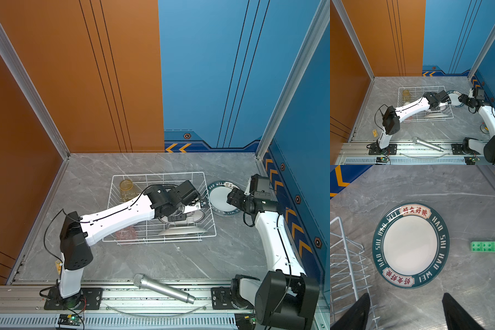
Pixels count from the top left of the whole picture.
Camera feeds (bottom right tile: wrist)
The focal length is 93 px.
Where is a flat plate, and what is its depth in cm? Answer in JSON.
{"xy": [410, 244], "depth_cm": 24.6}
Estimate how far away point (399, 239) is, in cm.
25.6
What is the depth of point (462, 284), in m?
0.21
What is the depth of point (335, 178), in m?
0.39
